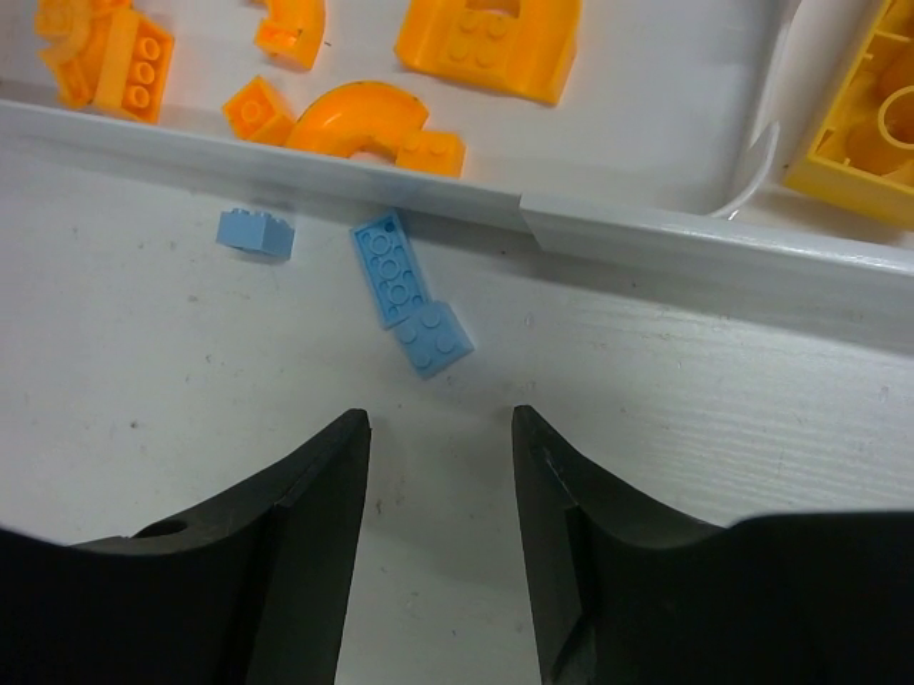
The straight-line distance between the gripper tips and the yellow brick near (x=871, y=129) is 0.116 m.
